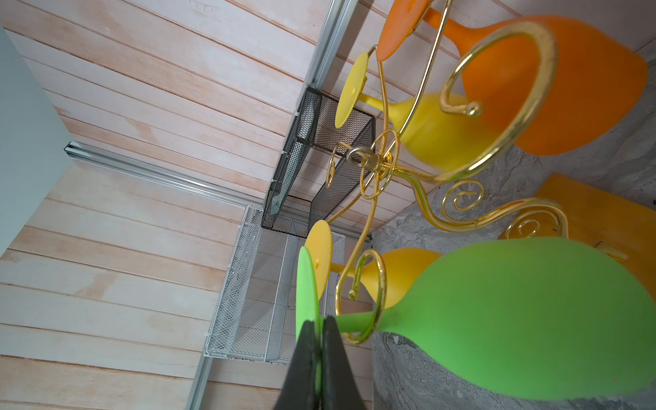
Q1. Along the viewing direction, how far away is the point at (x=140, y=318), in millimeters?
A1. 553

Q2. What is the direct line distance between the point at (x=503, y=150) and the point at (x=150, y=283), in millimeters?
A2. 733

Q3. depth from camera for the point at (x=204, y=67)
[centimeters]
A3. 43.1

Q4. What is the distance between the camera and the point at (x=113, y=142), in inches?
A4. 24.5

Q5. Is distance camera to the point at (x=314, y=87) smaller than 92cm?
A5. yep

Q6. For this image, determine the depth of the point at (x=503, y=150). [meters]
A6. 0.077

